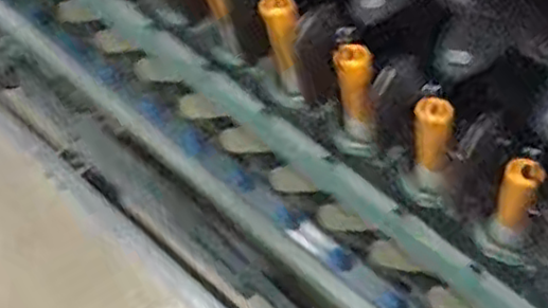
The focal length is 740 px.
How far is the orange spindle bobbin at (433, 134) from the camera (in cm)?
51.5
